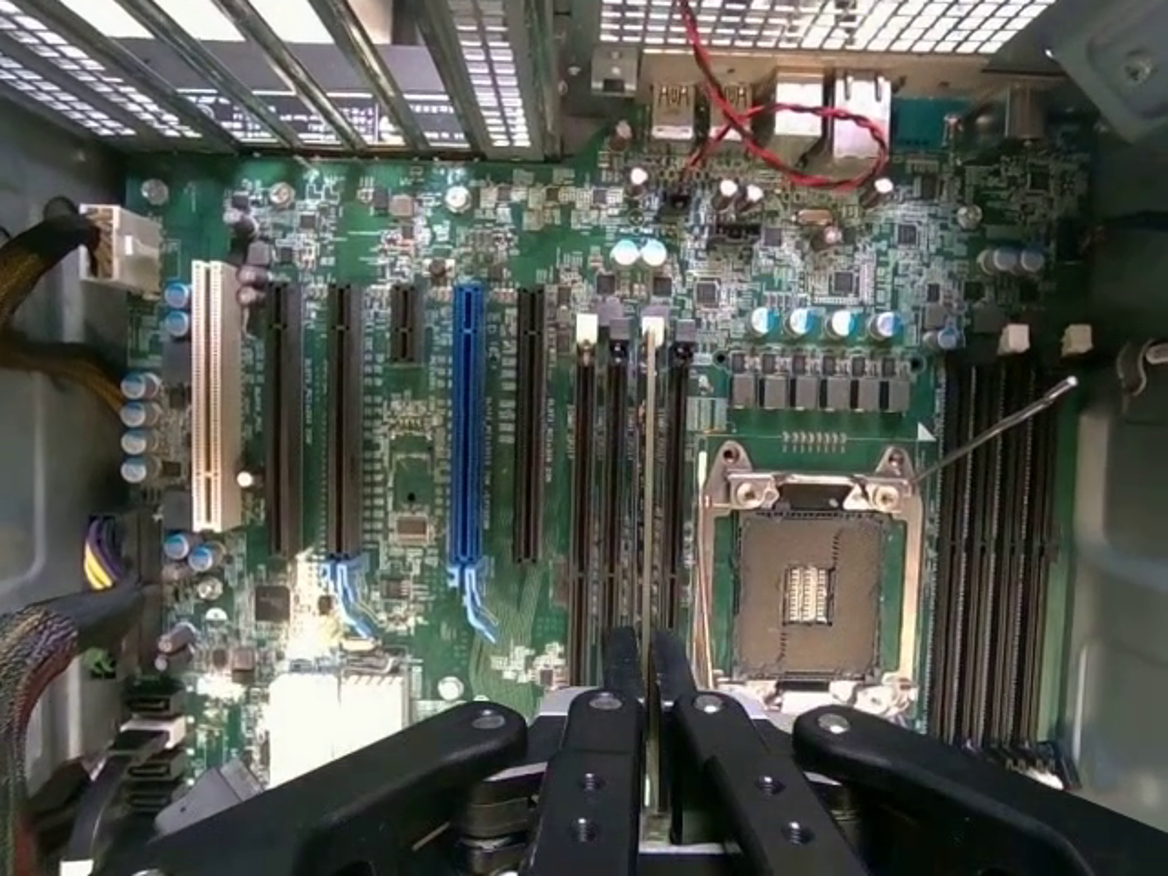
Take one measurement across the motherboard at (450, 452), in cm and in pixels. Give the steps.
Physical span ≈ 27.1 cm
Opposite edges: (126, 477), (946, 415)
Apparent span = sqrt((946 - 126)^2 + (477 - 415)^2) = 822 px
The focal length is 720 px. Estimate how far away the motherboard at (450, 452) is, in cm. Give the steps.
Distance = focal length * physical span / apparent span = 720 * 27.1 / 822 = 23.7 cm
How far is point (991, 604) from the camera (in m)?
0.245
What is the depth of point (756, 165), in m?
0.235
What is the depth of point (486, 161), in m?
0.236
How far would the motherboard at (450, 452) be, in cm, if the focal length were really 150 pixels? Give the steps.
Distance = focal length * physical span / apparent span = 150 * 27.1 / 822 = 4.9 cm
